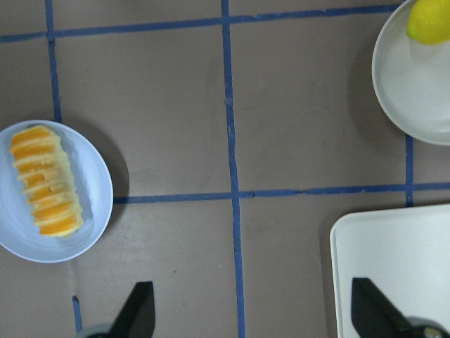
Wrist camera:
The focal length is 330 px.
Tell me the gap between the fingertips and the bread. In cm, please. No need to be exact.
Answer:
approx. 37cm
